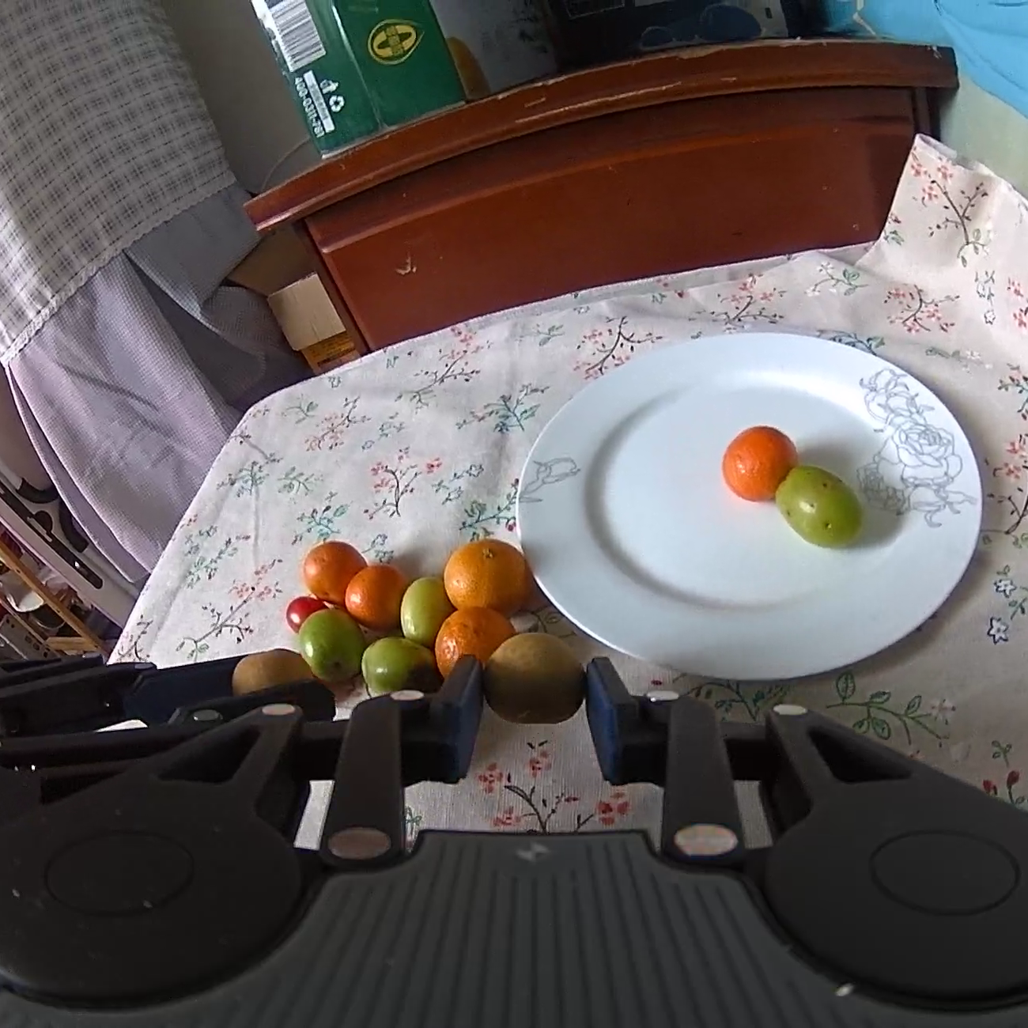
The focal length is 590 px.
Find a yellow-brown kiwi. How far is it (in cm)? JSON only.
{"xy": [533, 673], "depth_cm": 13.9}
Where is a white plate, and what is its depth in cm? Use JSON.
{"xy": [656, 515], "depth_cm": 24.8}
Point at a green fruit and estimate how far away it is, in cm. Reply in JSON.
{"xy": [818, 506], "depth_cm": 19.8}
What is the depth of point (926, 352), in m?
0.255
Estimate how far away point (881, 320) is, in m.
0.295
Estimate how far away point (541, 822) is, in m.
0.177
